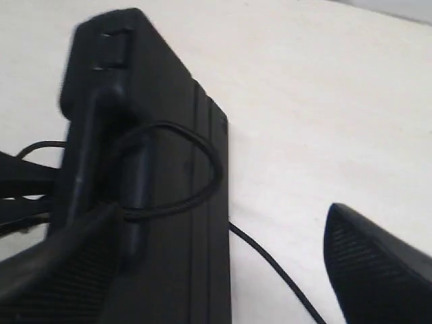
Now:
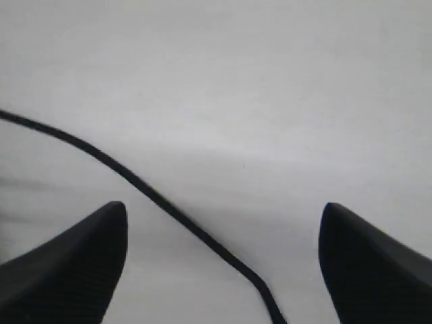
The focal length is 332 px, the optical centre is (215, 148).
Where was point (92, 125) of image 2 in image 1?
[271, 219]
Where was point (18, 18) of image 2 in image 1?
[234, 134]
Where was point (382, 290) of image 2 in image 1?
on the gripper
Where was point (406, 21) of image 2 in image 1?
out of view
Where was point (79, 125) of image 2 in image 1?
[262, 217]
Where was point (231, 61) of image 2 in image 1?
[384, 196]
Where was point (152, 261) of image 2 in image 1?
out of view
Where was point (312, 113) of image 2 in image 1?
out of view
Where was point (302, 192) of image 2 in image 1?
out of view
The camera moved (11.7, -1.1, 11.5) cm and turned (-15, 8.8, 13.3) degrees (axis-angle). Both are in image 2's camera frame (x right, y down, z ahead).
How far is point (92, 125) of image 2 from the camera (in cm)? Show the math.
Same point in image 1: (271, 219)
Lens distortion: small
Corrected for the turn = (271, 219) rotated by (15, -8.8, -13.3) degrees = (224, 123)
Disparity in x = 224 - 92 = 132 px
Pixels from centre = 224 - 215 = 9 px
Depth = (focal length × move right - pixels from centre × move ahead) / disparity = (332 × 11.7 - 9 × 11.5) / 132 = (3884.4 - 103.5) / 132 = 3780.9 / 132 = 28.6 cm
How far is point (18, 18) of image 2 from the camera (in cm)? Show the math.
Same point in image 1: (234, 134)
Lens distortion: small
Corrected for the turn = (234, 134) rotated by (15, -8.8, -13.3) degrees = (168, 46)
Disparity in x = 168 - 18 = 150 px
Pixels from centre = 168 - 215 = -47 px
Depth = (focal length × move right - pixels from centre × move ahead) / disparity = (332 × 11.7 - (-47) × 11.5) / 150 = (3884.4 - (-540.5)) / 150 = 4424.9 / 150 = 29.5 cm
